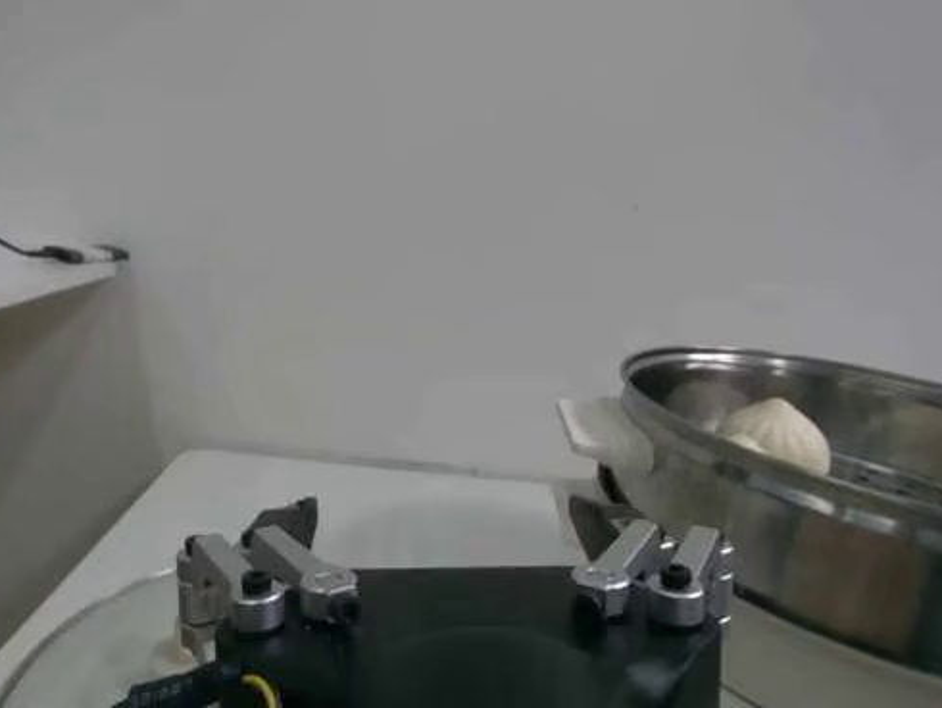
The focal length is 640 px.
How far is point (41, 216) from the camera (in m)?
0.73
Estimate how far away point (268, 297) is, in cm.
73.3
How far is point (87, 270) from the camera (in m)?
0.65
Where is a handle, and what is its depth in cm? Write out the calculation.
Position in the image: (606, 439)
Edge pixels: (567, 438), (644, 434)
Span in the image = √((644 - 567)² + (438 - 434)²) = 77 px
Actual span ≈ 4.4 cm
Distance from the camera = focal length × actual span / span in the image = 640 × 4.4 / 77 = 36.6 cm
